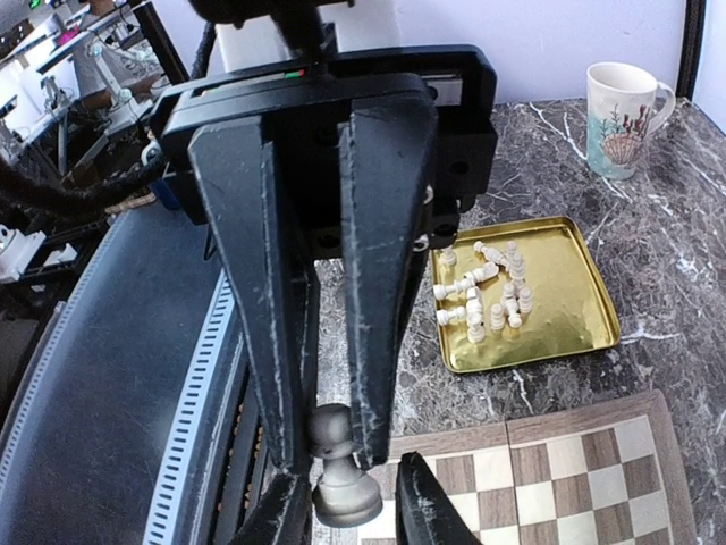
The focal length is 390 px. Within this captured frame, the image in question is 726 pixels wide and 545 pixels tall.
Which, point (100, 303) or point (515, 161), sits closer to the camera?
point (515, 161)

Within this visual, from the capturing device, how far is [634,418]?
241mm

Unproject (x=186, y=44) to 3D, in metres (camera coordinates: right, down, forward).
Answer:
(-0.319, -0.439, 0.614)

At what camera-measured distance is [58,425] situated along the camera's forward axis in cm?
41.9

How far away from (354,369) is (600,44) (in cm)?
79.0

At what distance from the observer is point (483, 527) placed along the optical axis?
0.23 m

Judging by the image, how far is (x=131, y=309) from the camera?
0.53 meters

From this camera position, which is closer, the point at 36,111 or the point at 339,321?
the point at 339,321

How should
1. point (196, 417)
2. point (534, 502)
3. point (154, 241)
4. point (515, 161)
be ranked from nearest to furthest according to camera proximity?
point (534, 502)
point (196, 417)
point (515, 161)
point (154, 241)

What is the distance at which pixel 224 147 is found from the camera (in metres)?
0.09

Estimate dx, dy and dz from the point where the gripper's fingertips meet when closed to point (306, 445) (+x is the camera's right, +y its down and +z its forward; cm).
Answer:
(-1.0, -1.6, -1.7)

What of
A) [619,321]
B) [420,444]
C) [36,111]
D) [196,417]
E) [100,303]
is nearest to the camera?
[420,444]

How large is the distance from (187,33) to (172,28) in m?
0.03

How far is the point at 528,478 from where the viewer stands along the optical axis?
0.24m

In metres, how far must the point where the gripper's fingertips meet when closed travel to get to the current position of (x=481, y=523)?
0.21

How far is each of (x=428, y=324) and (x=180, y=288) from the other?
35.1 centimetres

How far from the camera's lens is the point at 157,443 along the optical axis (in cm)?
36.9

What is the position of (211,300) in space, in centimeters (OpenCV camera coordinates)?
(-18.6, 3.5, 49.0)

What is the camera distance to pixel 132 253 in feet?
2.05

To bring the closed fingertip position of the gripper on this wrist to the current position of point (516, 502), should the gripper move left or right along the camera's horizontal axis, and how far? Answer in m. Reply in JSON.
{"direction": "right", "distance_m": 0.121}

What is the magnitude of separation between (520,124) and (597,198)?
20.7 cm

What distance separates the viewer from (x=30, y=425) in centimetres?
43.2

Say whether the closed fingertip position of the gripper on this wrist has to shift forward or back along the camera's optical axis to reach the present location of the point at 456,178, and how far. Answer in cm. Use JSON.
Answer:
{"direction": "forward", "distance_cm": 2.7}

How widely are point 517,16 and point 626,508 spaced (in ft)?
2.33

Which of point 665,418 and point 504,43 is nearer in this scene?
point 665,418

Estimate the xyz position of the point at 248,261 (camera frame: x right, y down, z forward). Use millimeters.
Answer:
(-21, -2, 79)

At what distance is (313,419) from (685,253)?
1.561 feet
